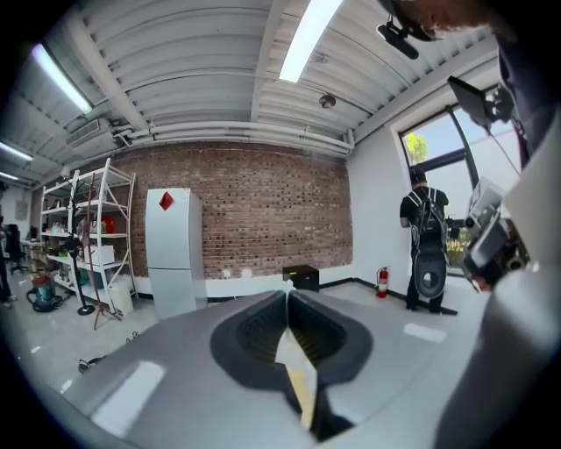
Q1. Say the depth of the brick wall at <273, 211>.
A1. roughly 6.6 ft

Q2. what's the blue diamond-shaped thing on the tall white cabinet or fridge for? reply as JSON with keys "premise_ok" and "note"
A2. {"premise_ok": false, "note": "The diamond-shaped thing on it is red, not blue; it looks like a decoration."}

Q3. How far from the camera would you say point <324, 180> is?
A3. roughly 7.6 ft

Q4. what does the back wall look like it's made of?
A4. It looks like reddish-brown brick, with a white strip along the bottom.

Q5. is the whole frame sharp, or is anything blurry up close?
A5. The gripper and the things close to the lens at the right are blurry, while the room behind is clearer.

Q6. Compared with point <181, 302>, is point <282, 258> closer to the camera?
A6. no

